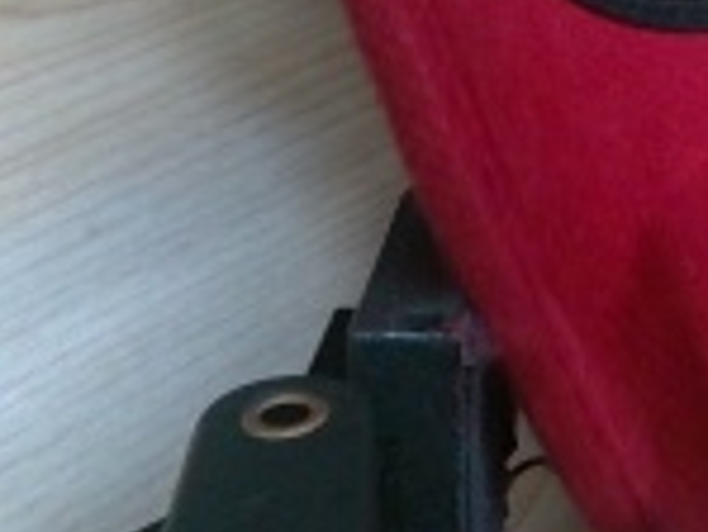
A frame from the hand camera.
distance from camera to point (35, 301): 16 centimeters
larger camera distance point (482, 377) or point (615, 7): Point (615, 7)
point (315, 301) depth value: 16 centimeters
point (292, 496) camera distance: 7 centimeters
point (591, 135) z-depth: 14 centimeters
